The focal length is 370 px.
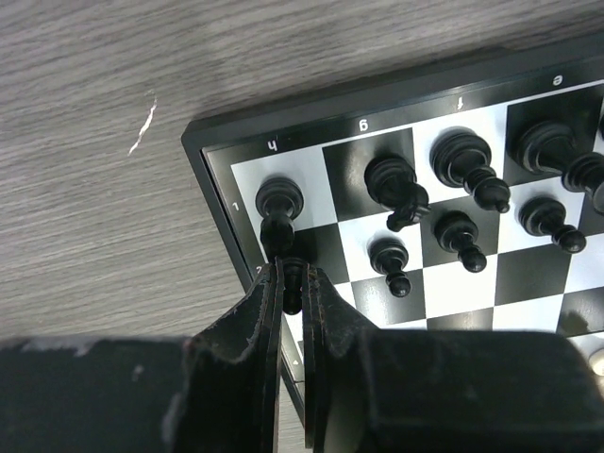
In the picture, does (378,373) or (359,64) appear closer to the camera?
(378,373)

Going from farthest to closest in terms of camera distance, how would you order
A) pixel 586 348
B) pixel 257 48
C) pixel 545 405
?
pixel 586 348 → pixel 257 48 → pixel 545 405

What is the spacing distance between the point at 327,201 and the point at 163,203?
0.070 metres

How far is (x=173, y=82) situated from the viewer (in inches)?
5.14

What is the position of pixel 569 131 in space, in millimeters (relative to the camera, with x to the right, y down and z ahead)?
(87, -31, 119)

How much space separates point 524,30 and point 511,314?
122 millimetres

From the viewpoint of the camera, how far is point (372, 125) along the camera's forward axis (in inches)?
4.89

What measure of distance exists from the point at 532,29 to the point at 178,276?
174mm

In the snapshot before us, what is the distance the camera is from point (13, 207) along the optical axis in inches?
6.14

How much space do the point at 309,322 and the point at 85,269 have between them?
0.137m

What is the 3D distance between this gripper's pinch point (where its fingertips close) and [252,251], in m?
0.019

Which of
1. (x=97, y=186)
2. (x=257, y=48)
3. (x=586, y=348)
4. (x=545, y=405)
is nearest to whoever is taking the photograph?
(x=545, y=405)

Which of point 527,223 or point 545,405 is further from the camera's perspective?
point 527,223

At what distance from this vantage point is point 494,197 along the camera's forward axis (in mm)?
103

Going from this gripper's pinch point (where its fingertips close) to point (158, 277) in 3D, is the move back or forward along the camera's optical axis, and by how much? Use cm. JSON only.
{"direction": "forward", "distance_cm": 3.0}

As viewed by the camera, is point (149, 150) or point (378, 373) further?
point (149, 150)

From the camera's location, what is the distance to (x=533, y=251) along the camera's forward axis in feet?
0.508

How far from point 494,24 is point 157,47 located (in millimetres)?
114

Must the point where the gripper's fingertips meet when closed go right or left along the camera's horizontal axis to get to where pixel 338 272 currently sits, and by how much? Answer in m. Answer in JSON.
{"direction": "right", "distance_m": 0.018}

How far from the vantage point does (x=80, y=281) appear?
0.179 meters

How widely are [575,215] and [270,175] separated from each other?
0.121m

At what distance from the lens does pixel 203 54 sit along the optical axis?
126mm

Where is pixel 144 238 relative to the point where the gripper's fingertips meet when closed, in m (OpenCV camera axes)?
(-0.068, -0.014, 0.017)

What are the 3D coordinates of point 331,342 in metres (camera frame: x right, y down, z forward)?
(0.006, 0.022, 0.072)

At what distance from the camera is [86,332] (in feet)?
0.651

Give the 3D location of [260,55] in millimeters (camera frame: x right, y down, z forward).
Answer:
(-15, -60, 127)

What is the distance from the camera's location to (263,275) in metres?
0.125
